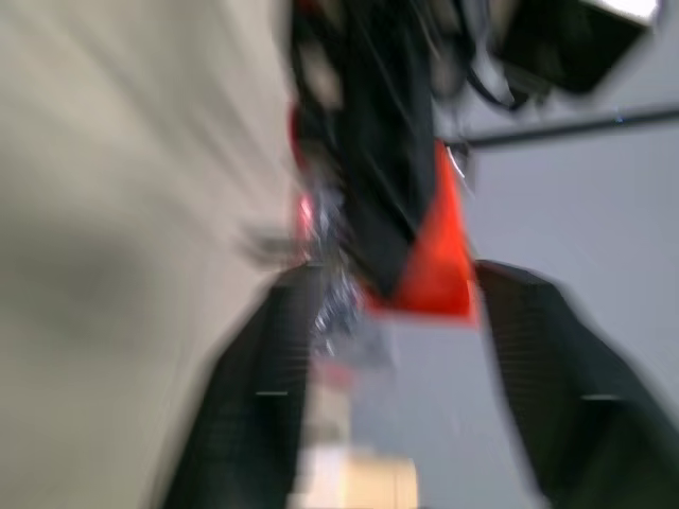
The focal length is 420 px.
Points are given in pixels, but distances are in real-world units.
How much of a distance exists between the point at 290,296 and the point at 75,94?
0.215 m

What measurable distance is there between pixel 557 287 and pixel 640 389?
2.3 cm

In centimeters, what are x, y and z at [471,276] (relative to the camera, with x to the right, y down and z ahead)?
(3.3, 0.6, 10.3)

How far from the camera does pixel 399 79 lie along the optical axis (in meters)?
0.107

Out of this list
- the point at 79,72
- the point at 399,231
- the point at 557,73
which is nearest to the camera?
the point at 399,231

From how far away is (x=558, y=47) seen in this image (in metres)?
0.136

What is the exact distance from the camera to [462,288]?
106 mm

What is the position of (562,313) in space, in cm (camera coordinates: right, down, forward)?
(4.0, 1.1, 7.4)

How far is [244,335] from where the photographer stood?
2.92 inches

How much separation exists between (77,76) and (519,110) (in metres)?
0.226

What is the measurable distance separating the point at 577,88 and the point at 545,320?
0.362 feet

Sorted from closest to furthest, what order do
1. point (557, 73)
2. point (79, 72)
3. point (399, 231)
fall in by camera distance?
1. point (399, 231)
2. point (557, 73)
3. point (79, 72)

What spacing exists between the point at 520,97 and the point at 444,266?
9.1 cm

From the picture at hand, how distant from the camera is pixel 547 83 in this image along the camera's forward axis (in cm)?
14.6

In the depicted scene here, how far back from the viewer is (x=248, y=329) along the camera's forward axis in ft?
0.246

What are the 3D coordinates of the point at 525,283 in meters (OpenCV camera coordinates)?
(0.037, 0.006, 0.082)

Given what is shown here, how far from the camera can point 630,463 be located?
0.061m

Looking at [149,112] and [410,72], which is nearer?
[410,72]

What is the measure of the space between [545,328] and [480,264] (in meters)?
0.029

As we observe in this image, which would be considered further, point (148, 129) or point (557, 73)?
point (148, 129)

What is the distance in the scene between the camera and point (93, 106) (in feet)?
0.768

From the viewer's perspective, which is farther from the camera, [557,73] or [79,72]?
[79,72]

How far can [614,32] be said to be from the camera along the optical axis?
4.95 inches
